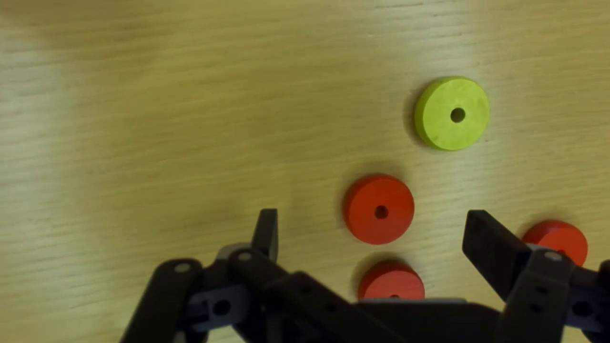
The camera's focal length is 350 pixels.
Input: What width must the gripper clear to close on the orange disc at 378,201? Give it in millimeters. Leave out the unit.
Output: 37
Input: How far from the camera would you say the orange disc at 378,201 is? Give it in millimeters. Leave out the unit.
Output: 178
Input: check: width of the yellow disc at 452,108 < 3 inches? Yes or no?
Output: yes
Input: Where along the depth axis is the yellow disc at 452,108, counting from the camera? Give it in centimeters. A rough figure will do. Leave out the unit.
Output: 17
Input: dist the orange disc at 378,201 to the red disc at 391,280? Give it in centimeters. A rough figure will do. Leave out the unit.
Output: 5
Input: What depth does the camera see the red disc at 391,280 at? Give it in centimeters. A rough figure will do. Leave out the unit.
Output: 19
